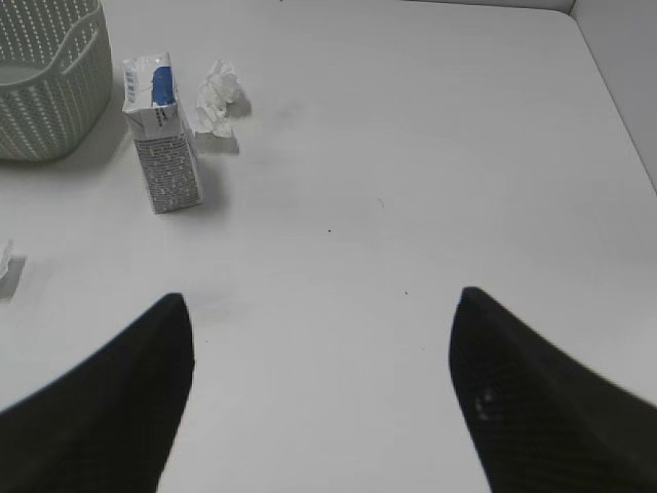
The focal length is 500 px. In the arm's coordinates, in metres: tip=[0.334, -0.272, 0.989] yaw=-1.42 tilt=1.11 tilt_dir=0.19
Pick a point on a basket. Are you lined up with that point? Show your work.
Basket: at (55, 57)
Spot straight below the gripper: below the image
Gap right in the image ≈ -0.199 m
Gap up in the image ≈ 0.279 m
Image right, in the arm's axes = (cos(yaw), sin(yaw)) = (cos(-1.42), sin(-1.42)) = (0.150, -0.989)
Image up, in the arm's axes = (-sin(yaw), cos(yaw)) = (0.989, 0.150)
Move = gap right * image right + gap up * image up = -0.199 * (0.150, -0.989) + 0.279 * (0.989, 0.150) = (0.246, 0.239) m
New position = tip + move = (0.334, -0.272) + (0.246, 0.239) = (0.580, -0.033) m
Length of the move = sqrt(0.246^2 + 0.239^2) = 0.343 m
Lined up (within 0.02 m)? 0.343 >= 0.02, so no
